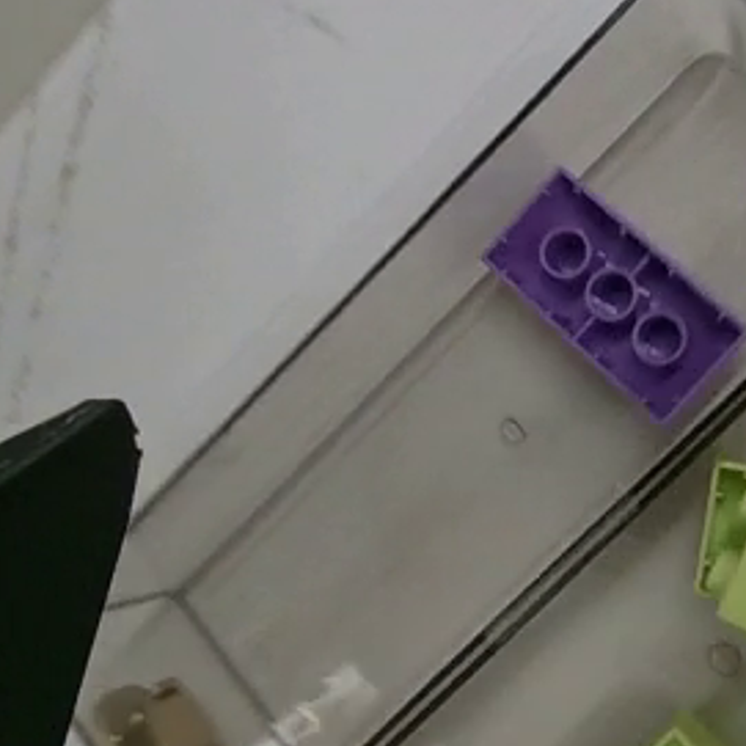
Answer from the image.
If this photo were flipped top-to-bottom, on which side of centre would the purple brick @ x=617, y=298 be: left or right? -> right
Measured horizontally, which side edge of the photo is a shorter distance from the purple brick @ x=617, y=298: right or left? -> right
